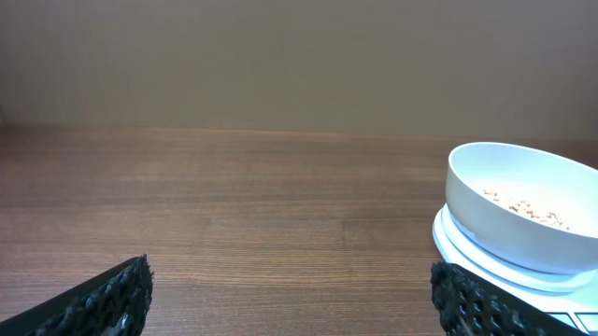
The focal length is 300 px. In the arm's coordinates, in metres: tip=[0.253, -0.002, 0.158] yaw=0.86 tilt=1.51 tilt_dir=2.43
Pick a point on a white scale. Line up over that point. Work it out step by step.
White scale: at (562, 294)
Spot straight below the gripper: below the picture
Gap right in the picture ≈ 0.246 m
Gap up in the picture ≈ 0.116 m
Picture right, in the arm's axes = (cos(yaw), sin(yaw)) = (cos(0.86), sin(0.86)) = (0.652, 0.758)
Picture up, in the arm's axes = (-sin(yaw), cos(yaw)) = (-0.758, 0.652)
Move = gap right * picture right + gap up * picture up = 0.246 * (0.652, 0.758) + 0.116 * (-0.758, 0.652) = (0.072, 0.262) m
New position = tip + move = (0.253, -0.002) + (0.072, 0.262) = (0.325, 0.260) m
Distance to move = sqrt(0.072^2 + 0.262^2) = 0.272 m
Lined up to begin with (within 0.02 m)? 0.272 >= 0.02, so no
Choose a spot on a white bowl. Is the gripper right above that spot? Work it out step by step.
White bowl: at (530, 174)
Spot straight below the gripper: below the picture
Gap right in the picture ≈ 0.280 m
Gap up in the picture ≈ 0.244 m
Picture right, in the arm's axes = (cos(yaw), sin(yaw)) = (cos(0.86), sin(0.86)) = (0.652, 0.758)
Picture up, in the arm's axes = (-sin(yaw), cos(yaw)) = (-0.758, 0.652)
Move = gap right * picture right + gap up * picture up = 0.280 * (0.652, 0.758) + 0.244 * (-0.758, 0.652) = (-0.002, 0.371) m
New position = tip + move = (0.253, -0.002) + (-0.002, 0.371) = (0.251, 0.369) m
Distance to move = sqrt((-0.002)^2 + 0.371^2) = 0.371 m
Lined up (within 0.02 m)? 0.371 >= 0.02, so no
